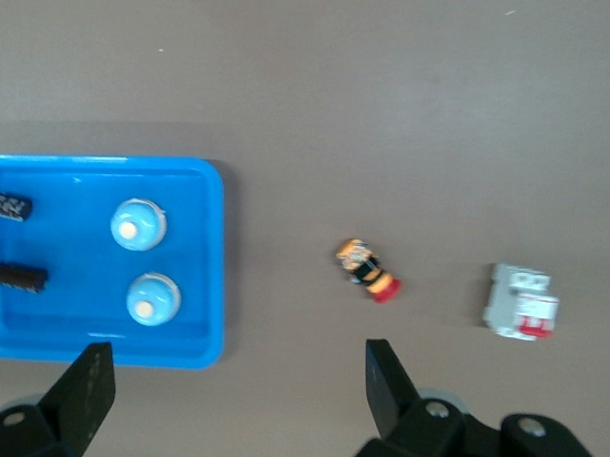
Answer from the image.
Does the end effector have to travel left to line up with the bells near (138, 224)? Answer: Yes.
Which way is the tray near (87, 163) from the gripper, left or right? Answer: Left.
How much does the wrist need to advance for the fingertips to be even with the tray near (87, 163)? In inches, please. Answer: Approx. 14.0 in.
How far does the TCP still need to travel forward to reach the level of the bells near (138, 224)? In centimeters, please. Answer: Approx. 34.3 cm.
